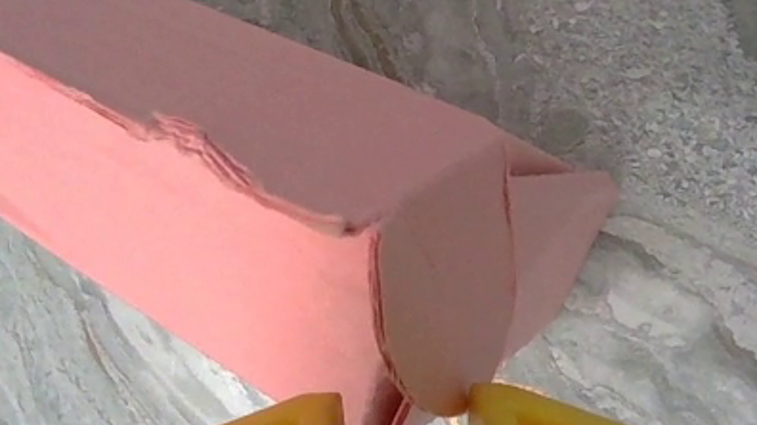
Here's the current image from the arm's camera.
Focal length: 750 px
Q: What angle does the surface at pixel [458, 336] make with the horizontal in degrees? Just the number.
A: 83
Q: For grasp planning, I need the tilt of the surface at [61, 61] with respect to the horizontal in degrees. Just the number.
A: 68
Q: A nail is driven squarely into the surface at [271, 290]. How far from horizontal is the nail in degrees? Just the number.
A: 73
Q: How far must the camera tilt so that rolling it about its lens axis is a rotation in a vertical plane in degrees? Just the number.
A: 64
